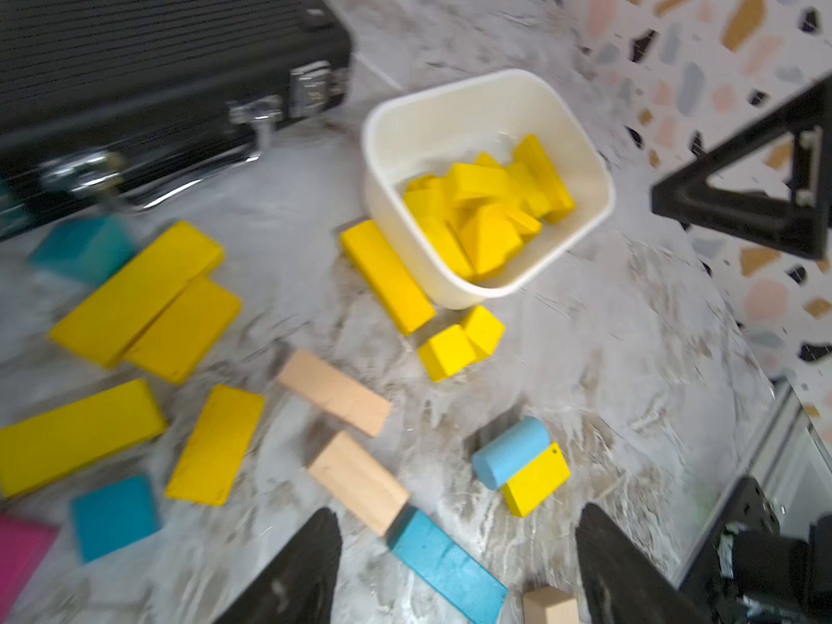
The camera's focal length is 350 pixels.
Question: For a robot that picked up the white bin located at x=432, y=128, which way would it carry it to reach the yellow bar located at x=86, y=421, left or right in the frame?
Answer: Left.

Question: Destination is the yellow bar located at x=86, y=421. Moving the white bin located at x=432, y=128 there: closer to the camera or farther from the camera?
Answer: Closer.

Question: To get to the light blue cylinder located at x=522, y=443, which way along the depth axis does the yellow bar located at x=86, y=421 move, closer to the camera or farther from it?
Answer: Farther.

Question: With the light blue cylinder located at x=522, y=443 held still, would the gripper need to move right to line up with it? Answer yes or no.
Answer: Yes.

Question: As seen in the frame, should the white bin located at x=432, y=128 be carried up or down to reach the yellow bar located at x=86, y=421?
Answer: Down.

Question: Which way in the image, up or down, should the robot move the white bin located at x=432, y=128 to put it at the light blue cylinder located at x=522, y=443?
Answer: Down.

